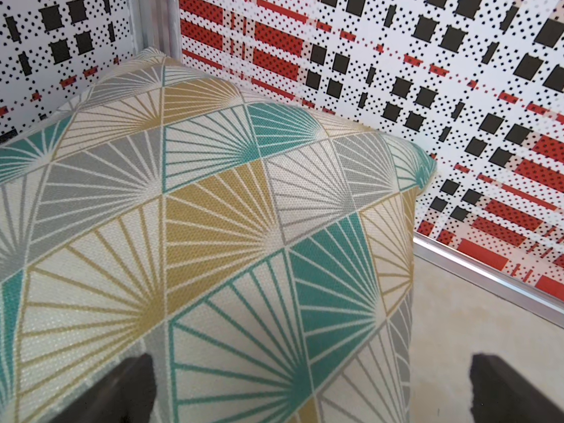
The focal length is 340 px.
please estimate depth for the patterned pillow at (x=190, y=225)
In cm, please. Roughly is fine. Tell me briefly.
Estimated at 20 centimetres.
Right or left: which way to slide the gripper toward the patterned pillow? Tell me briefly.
Left, I think.
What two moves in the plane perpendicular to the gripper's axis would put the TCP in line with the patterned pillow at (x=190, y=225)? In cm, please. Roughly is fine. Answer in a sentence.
The gripper should go 7 centimetres to the left and 3 centimetres down.
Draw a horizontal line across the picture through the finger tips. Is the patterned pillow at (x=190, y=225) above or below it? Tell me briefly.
The patterned pillow at (x=190, y=225) appears above the finger tips in the picture.
